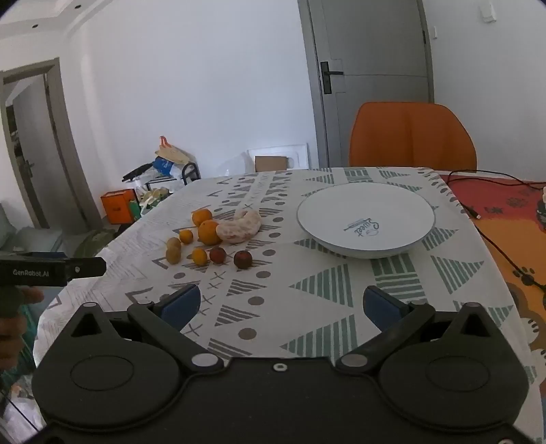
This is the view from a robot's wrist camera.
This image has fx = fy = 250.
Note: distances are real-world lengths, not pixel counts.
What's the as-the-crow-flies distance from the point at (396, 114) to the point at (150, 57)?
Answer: 196.8 cm
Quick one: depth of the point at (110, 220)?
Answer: 234.5 cm
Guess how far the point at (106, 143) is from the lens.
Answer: 204.6 cm
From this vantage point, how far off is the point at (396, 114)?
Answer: 76.9 cm
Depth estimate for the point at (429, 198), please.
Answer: 42.5 cm
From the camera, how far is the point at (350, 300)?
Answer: 26.3 cm
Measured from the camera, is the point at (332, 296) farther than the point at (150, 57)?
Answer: no
